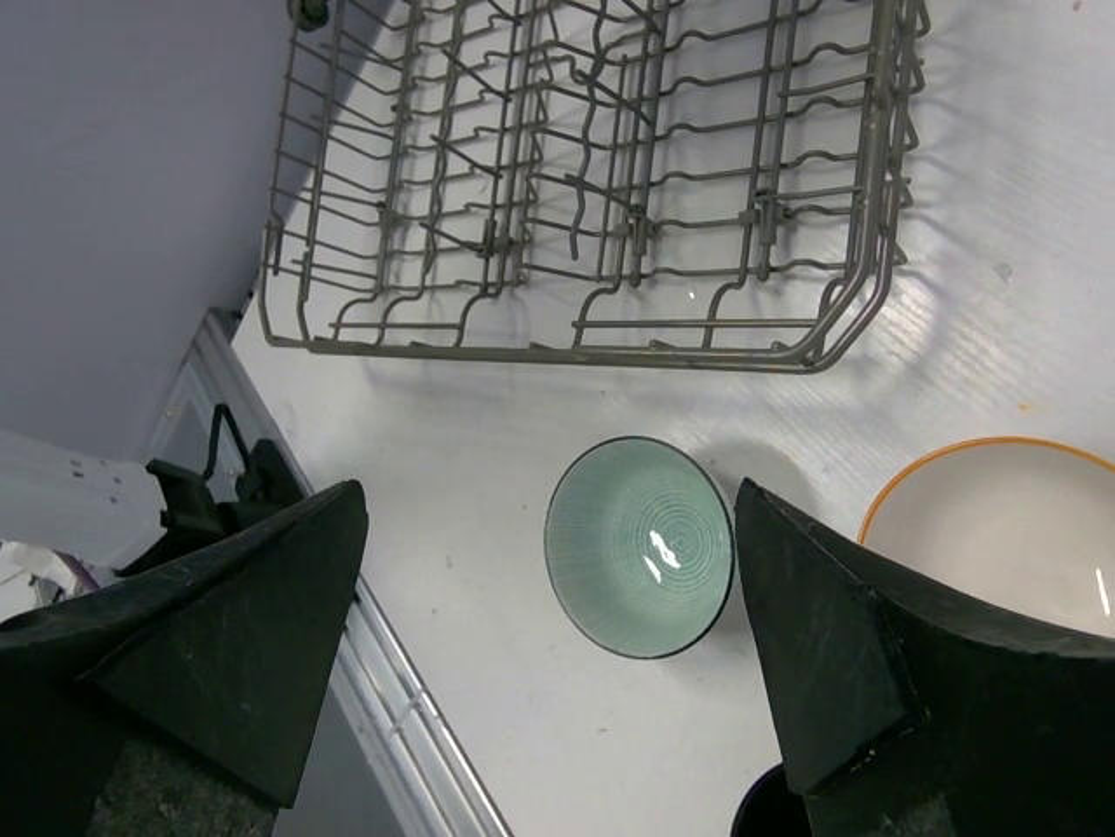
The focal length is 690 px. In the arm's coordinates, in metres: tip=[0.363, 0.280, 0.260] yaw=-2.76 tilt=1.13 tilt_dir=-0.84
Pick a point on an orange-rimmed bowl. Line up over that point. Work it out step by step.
Orange-rimmed bowl: at (1002, 523)
Going straight down, the gripper lands at: (856, 505)
Offset right in the picture ≈ 0.063 m
Offset up in the picture ≈ -0.008 m
Picture right, in the arm's axes = (cos(yaw), sin(yaw)) = (cos(-2.76), sin(-2.76)) = (-0.928, -0.372)
Picture up, in the arm's axes = (-sin(yaw), cos(yaw)) = (0.372, -0.928)
Move = offset right × picture right + offset up × picture up = 0.063 × (-0.928, -0.372) + (-0.008) × (0.372, -0.928) = (-0.061, -0.016) m
Target = tip + move = (0.363, 0.280) + (-0.061, -0.016) = (0.302, 0.264) m
Distance to move = √((-0.061)² + (-0.016)²) = 0.063 m
Lined up already (within 0.02 m)? 0.063 ≥ 0.02, so no
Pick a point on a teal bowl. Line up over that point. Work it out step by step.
Teal bowl: at (640, 546)
Going straight down, the gripper lands at: (856, 505)
Offset right in the picture ≈ -0.118 m
Offset up in the picture ≈ -0.022 m
Picture right, in the arm's axes = (cos(yaw), sin(yaw)) = (cos(-2.76), sin(-2.76)) = (-0.928, -0.372)
Picture up, in the arm's axes = (-sin(yaw), cos(yaw)) = (0.372, -0.928)
Move = offset right × picture right + offset up × picture up = -0.118 × (-0.928, -0.372) + (-0.022) × (0.372, -0.928) = (0.101, 0.064) m
Target = tip + move = (0.363, 0.280) + (0.101, 0.064) = (0.464, 0.344) m
Distance to move = √(0.101² + 0.064²) = 0.120 m
Lined up already (within 0.02 m)? 0.120 ≥ 0.02, so no
